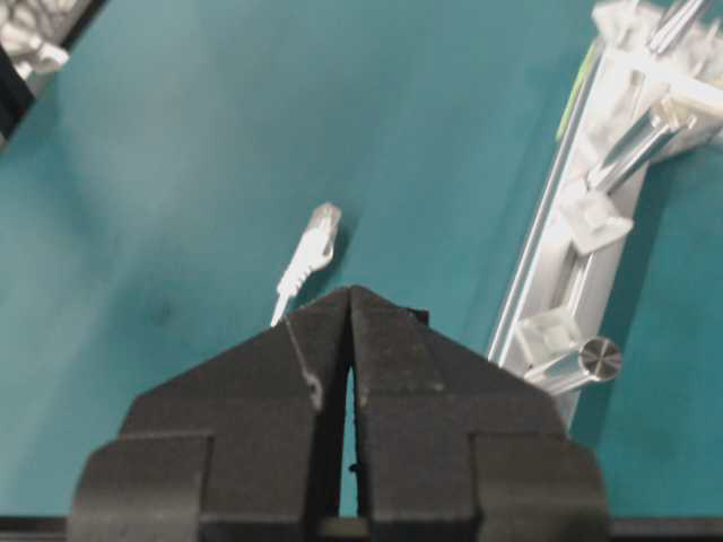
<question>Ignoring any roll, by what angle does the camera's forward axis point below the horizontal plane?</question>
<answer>about 69 degrees</answer>
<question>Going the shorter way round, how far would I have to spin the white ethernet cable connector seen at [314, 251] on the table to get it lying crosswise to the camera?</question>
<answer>about 67 degrees</answer>
